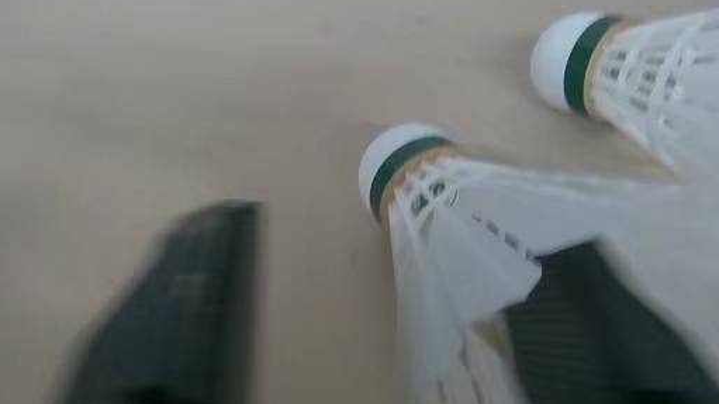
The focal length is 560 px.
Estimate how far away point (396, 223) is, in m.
0.114
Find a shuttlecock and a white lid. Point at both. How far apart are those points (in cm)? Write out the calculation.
Shuttlecock: at (677, 82), depth: about 11.8 cm
White lid: at (553, 49), depth: about 14.4 cm
Difference across the image: about 2.0 cm
Depth difference = 14.4 - 11.8 = 2.6 cm
Total distance = sqrt(difference across the image^2 + depth difference^2) = sqrt(2.0^2 + 2.6^2) = 3.3 cm
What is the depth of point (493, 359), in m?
0.070
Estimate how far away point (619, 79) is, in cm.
12.9
